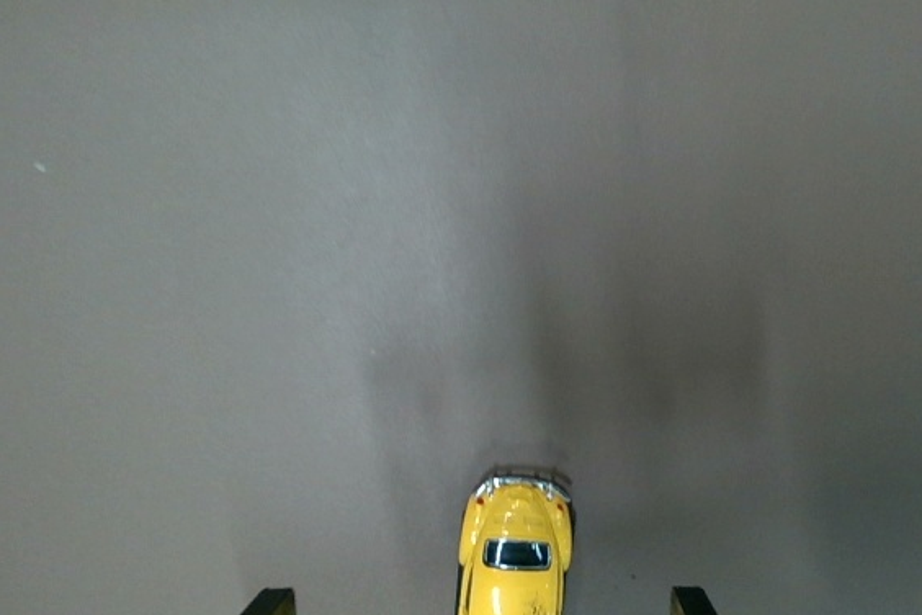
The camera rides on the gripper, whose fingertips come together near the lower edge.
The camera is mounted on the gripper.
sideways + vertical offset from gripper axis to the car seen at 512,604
Right 0.01 m and down 0.03 m.
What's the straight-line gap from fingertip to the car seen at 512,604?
About 0.07 m.
